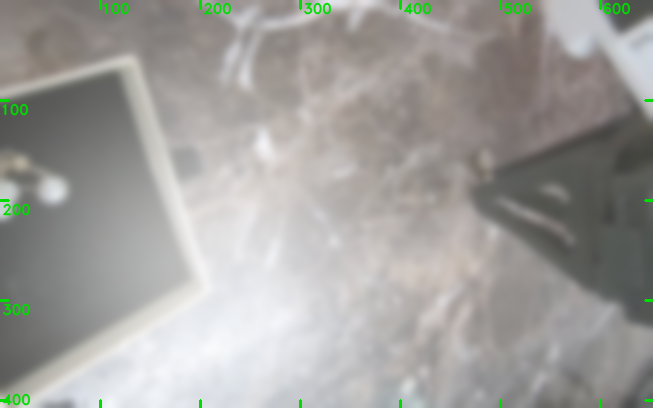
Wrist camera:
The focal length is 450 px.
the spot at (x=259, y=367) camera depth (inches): 8.1
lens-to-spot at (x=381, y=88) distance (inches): 9.0
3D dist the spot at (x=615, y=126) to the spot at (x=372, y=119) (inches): 4.9
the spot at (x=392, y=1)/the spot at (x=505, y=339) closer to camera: spot at (x=392, y=1)
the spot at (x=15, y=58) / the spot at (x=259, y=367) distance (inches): 5.9
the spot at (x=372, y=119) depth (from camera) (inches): 9.0
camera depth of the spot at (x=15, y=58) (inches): 5.2
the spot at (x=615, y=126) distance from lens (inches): 9.4
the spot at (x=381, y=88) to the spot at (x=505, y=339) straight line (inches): 8.1
